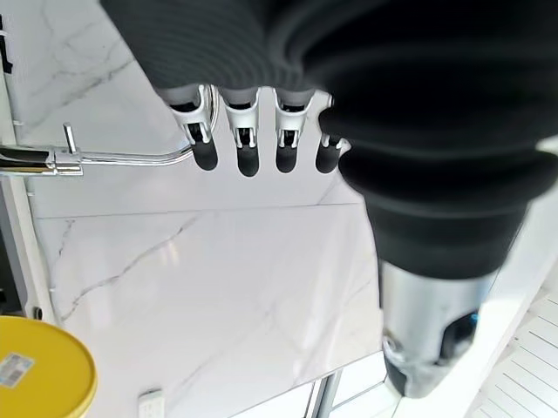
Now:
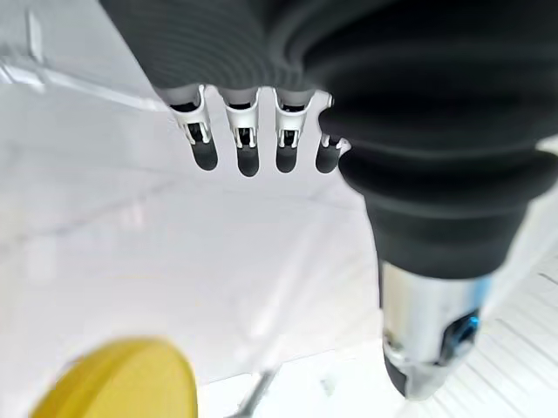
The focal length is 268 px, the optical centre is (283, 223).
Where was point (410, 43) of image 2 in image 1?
on the gripper
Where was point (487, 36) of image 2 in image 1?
on the gripper
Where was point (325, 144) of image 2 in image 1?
on the gripper
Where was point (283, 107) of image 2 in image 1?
on the gripper
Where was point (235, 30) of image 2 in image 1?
on the gripper
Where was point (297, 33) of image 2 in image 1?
on the gripper
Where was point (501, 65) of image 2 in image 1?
on the gripper
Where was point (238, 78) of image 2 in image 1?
on the gripper
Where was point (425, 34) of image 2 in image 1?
on the gripper
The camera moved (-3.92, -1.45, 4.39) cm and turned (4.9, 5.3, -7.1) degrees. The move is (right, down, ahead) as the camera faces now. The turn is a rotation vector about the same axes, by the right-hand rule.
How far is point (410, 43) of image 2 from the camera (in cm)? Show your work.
Match in image 1: it moves with the camera, so can't triangulate
Estimated depth ≈ 4.6 cm
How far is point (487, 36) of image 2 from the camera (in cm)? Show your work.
Match in image 1: it moves with the camera, so can't triangulate
Estimated depth ≈ 4.0 cm
